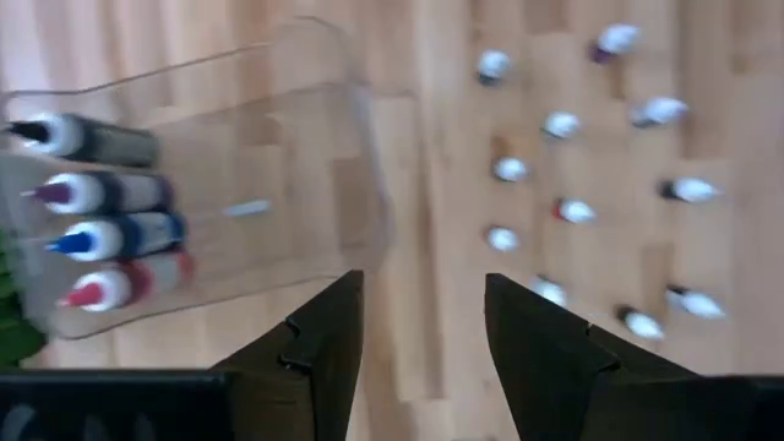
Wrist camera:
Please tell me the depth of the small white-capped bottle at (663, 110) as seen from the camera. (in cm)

30.7

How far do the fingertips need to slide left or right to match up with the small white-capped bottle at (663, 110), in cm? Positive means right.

19.9

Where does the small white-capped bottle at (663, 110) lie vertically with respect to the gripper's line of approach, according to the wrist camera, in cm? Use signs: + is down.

-3.4

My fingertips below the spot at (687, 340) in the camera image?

no

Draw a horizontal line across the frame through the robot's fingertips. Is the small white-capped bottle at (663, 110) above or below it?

above

